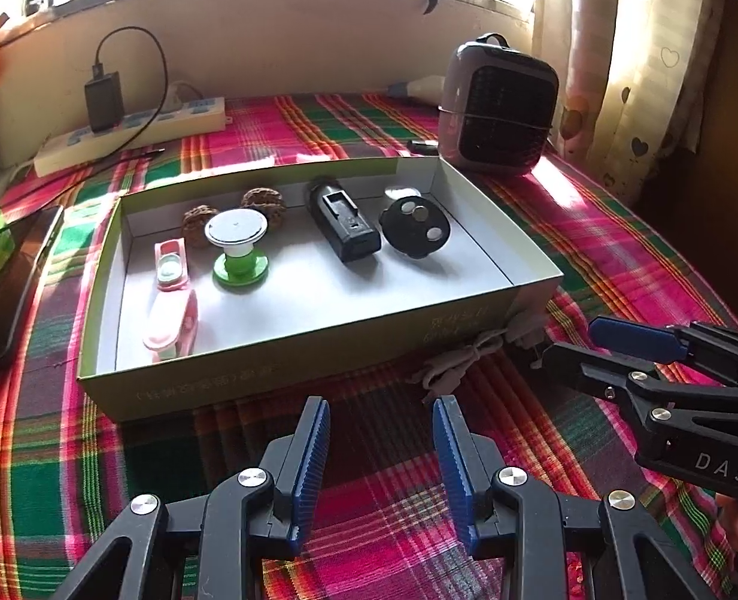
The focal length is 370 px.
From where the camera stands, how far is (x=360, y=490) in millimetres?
131

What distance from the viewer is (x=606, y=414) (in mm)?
164

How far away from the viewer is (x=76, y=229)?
0.728ft

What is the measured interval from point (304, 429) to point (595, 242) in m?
0.311

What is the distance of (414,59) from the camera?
0.509 metres

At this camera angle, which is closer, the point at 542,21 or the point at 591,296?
the point at 591,296

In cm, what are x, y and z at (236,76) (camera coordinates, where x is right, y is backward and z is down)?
(-19.2, -43.6, -32.1)

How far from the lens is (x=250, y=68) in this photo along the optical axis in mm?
437

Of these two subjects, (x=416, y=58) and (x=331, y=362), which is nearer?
(x=331, y=362)

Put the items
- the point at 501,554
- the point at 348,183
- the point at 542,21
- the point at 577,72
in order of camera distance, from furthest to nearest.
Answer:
the point at 542,21 > the point at 577,72 > the point at 348,183 > the point at 501,554

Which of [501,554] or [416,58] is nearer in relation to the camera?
[501,554]

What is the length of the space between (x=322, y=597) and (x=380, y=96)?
1.994ft

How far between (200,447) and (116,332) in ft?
0.263

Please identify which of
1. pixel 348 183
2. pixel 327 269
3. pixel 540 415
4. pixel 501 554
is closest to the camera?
pixel 501 554

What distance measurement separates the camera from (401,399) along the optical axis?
16.2 centimetres

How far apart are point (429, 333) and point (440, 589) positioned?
11.2 cm

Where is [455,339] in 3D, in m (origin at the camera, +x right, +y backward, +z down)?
(0.043, -0.182, 0.020)

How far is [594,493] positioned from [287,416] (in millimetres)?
147

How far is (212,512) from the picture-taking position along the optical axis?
63mm

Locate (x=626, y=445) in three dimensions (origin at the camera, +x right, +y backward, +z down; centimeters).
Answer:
(13.7, -15.0, 7.7)

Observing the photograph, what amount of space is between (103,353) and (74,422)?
0.130 ft

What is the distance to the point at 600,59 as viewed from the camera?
0.361 metres

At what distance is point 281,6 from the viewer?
0.386 metres
